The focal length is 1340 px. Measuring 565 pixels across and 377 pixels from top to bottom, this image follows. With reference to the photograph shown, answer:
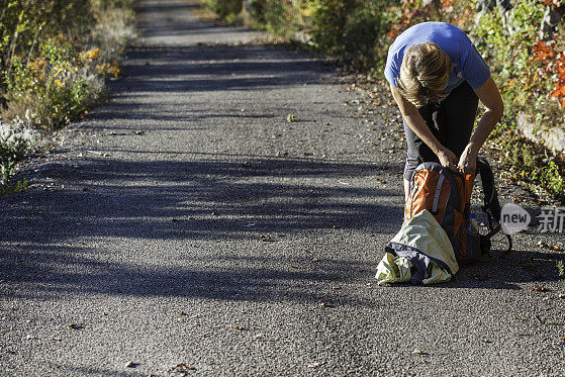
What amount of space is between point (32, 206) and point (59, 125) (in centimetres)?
701

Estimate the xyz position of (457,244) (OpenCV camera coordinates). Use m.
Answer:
(1.23, 0.39, 9.35)

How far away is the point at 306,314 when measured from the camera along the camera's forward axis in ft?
27.4

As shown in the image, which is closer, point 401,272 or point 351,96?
point 401,272

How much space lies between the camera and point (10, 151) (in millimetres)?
15861

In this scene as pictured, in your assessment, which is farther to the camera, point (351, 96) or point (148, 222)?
point (351, 96)

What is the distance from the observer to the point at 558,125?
1467cm

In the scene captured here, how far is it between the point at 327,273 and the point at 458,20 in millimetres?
12993

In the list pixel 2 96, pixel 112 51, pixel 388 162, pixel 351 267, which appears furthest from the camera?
pixel 112 51

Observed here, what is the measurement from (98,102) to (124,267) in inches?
489

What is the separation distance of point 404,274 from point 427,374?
2.05 meters

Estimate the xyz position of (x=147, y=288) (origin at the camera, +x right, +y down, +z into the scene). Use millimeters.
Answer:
(-925, 684, 9150)

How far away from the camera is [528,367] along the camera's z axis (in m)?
7.13

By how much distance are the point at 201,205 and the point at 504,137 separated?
16.0ft

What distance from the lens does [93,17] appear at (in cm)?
3992

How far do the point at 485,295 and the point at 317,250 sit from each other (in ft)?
6.38

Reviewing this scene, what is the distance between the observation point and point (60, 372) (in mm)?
7129

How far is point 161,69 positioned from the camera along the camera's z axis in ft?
100

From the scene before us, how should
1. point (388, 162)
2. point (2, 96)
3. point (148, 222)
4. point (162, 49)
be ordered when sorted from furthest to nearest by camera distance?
point (162, 49), point (2, 96), point (388, 162), point (148, 222)

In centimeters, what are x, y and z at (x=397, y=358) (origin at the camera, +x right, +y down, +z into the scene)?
(64, 94, 734)

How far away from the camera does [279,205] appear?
12357 millimetres

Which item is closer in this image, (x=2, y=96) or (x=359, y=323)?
(x=359, y=323)

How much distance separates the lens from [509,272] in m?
9.45
